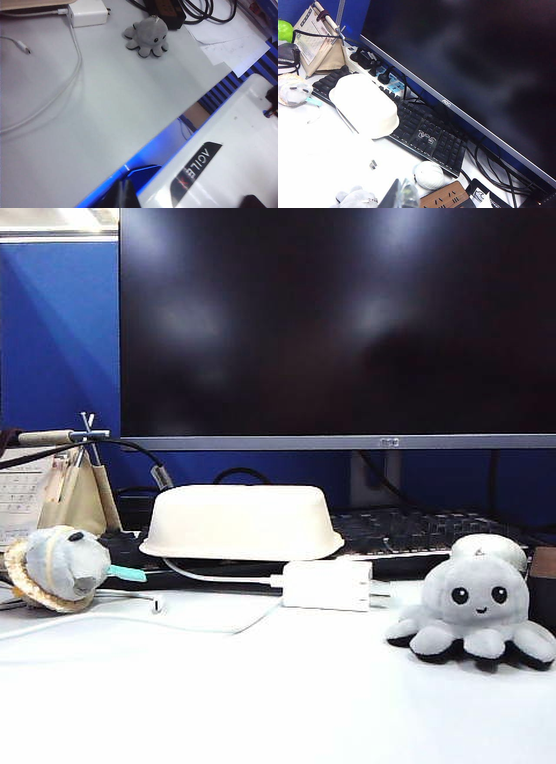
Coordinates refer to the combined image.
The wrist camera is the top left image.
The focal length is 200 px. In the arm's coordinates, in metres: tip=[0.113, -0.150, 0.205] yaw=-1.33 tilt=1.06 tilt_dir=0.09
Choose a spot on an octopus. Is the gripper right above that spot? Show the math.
Octopus: pixel (147, 32)
Spot straight below the gripper: (92, 206)
Error right in the image ≈ 0.054 m
Error up in the image ≈ 0.292 m
Image right, in the arm's axes = (cos(yaw), sin(yaw)) = (cos(-1.33), sin(-1.33)) = (0.238, -0.971)
Image up, in the arm's axes = (-sin(yaw), cos(yaw)) = (0.971, 0.238)
Move = error right × image right + error up × image up = 0.054 × (0.238, -0.971) + 0.292 × (0.971, 0.238) = (0.296, 0.017) m
New position = tip + move = (0.113, -0.150) + (0.296, 0.017) = (0.409, -0.133) m
Distance to move = √(0.296² + 0.017²) = 0.296 m
Lined up (within 0.02 m)? 0.296 ≥ 0.02, so no
